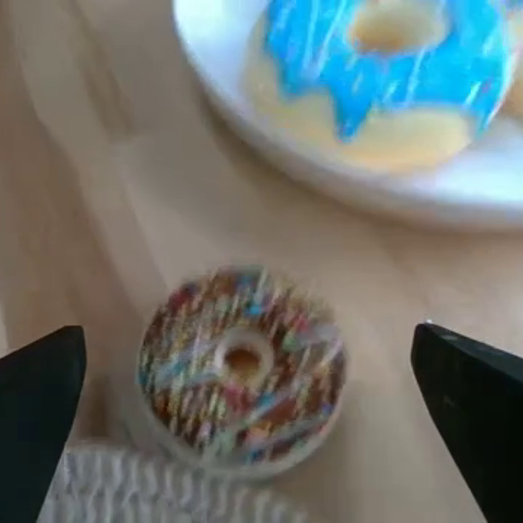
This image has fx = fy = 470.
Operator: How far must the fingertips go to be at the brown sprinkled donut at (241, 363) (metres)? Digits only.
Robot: 0.006
